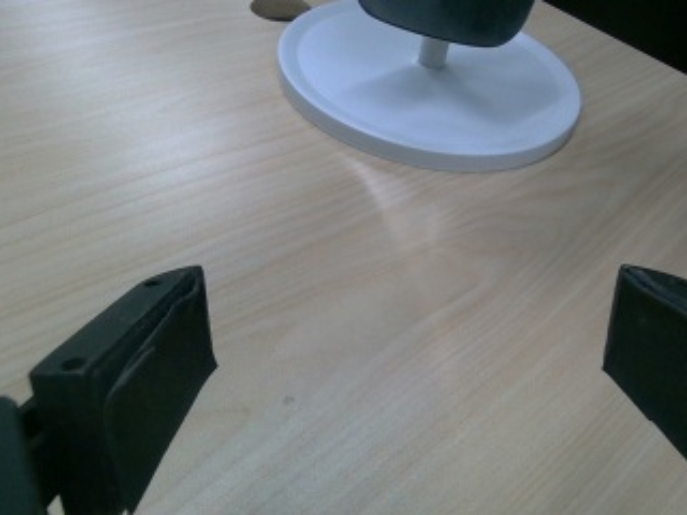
I'm wondering how far the point at 411,481 is from the point at 647,398. [meters] Reply in plain English. -> Going straight from the point at 647,398 to the point at 411,481 covers 0.093m.
I'm wondering how far the point at 13,280 is from the point at 490,404. [meters] Reply in plain English. -> Going straight from the point at 490,404 to the point at 13,280 covers 0.193m.
I'm wondering how far the point at 278,320 is from the point at 559,121. [meters] Reply in plain English. -> Going straight from the point at 559,121 to the point at 278,320 covers 0.218m.
